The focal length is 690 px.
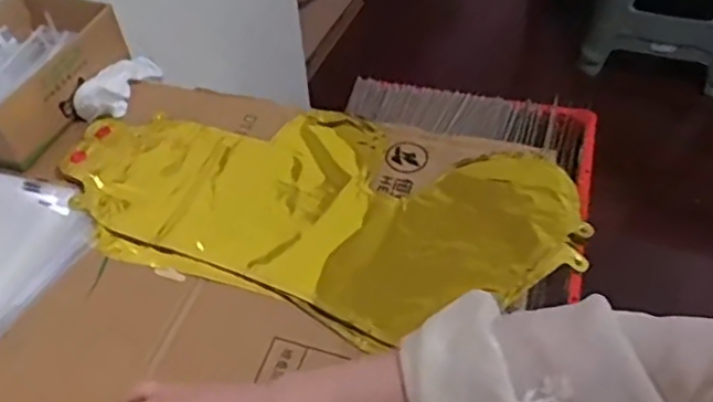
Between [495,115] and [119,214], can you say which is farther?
[495,115]

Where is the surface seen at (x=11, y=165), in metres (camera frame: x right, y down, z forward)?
(-0.326, -0.034, 0.645)

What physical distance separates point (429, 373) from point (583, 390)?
0.084m

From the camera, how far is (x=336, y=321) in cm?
51.5

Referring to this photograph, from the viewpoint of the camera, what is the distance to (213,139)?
64.5cm

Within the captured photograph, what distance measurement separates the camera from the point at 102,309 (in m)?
0.543

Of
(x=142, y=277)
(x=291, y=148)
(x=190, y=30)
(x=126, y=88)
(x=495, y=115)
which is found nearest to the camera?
(x=142, y=277)

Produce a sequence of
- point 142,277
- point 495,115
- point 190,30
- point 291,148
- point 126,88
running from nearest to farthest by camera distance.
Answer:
point 142,277, point 291,148, point 126,88, point 495,115, point 190,30

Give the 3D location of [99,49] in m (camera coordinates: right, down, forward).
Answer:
(-0.257, -0.152, 0.684)

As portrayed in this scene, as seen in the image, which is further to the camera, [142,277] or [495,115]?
[495,115]

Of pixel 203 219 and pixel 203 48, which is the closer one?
pixel 203 219

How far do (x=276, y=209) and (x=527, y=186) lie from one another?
21.3 cm

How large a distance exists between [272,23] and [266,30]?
0.019 m

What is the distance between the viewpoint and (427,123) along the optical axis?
3.459ft

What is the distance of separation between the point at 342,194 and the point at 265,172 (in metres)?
0.075

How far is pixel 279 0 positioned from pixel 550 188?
39.47 inches

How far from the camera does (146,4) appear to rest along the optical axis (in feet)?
4.518

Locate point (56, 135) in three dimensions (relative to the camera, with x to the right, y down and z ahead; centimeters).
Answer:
(-29.0, -6.4, 66.2)

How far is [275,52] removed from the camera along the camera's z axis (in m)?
1.513

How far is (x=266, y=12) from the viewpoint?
1.455 meters

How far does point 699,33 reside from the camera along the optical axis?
1.893 m

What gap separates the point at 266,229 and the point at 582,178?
56.2 cm

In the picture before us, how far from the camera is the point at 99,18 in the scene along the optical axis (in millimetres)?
677
